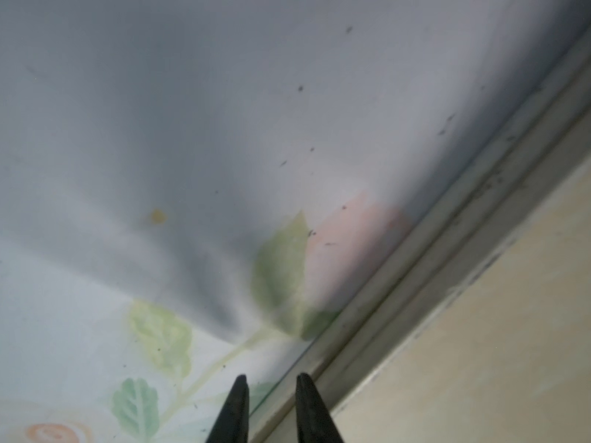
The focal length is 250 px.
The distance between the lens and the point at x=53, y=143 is 0.06 m.
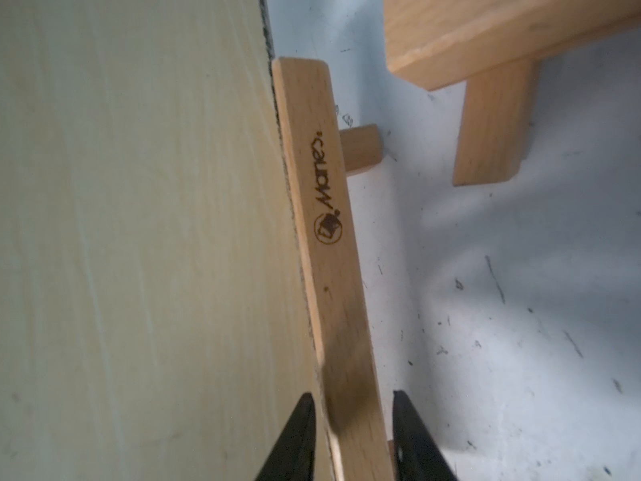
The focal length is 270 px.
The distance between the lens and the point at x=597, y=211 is 0.08 m.
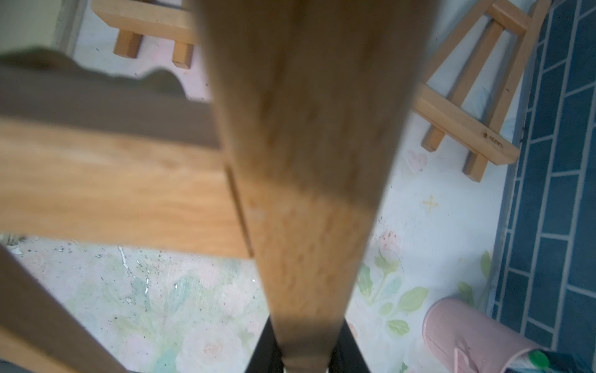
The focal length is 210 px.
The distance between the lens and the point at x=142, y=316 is 0.30 m.
